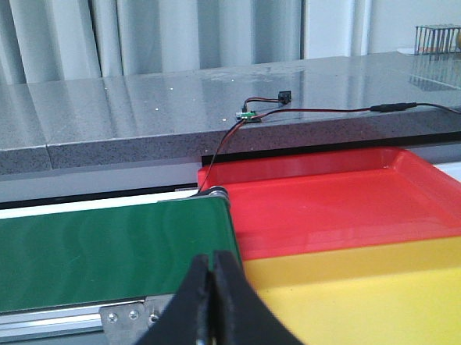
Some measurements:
lateral/vertical alignment correction for the yellow tray located at (367,312)
In millimetres, please. Use signs: + is right and down. -> +137, +161
how far forward along the gripper's axis is the red tray located at (328,204) relative to the finger tips
In millimetres, please. -> 384
Along the approach direction, how far must the gripper still advance to reach the yellow tray located at (367,312)? In millimetres, please. -> 183
gripper has to go right for the red tray located at (328,204)? Yes or no? -> yes
